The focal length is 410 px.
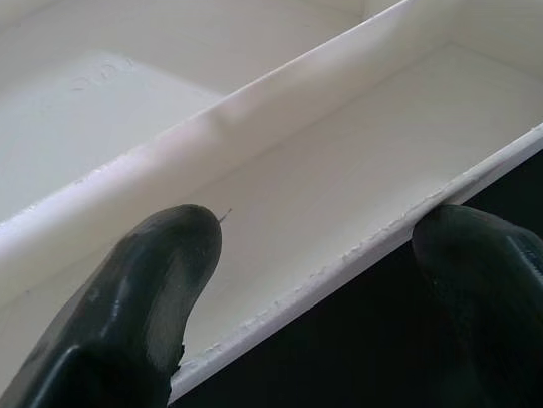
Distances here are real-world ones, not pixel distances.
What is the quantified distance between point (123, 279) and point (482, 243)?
6.3 cm

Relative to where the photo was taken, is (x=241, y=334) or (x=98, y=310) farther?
(x=241, y=334)

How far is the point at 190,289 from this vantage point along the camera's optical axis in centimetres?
8.5

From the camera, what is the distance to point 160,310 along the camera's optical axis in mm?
69

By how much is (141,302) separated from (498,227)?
64 millimetres

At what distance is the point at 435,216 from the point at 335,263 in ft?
0.083

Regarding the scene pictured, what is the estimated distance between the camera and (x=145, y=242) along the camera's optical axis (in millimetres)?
72

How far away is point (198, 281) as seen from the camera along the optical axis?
3.49 inches

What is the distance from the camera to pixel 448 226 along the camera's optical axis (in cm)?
8.6

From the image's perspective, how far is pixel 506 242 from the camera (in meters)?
0.070

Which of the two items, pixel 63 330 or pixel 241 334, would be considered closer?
pixel 63 330

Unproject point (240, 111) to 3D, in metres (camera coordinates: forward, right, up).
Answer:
(0.122, -0.009, 0.028)

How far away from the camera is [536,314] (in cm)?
6.1

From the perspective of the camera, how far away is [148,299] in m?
0.064

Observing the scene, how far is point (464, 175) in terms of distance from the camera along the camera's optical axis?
0.101 metres

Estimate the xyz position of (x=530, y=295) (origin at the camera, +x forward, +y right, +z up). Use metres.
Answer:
(0.062, 0.041, -0.014)

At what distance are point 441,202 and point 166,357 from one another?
7.3 centimetres

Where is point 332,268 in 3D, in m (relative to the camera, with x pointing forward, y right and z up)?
(0.093, 0.014, -0.015)

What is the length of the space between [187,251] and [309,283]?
0.028 meters
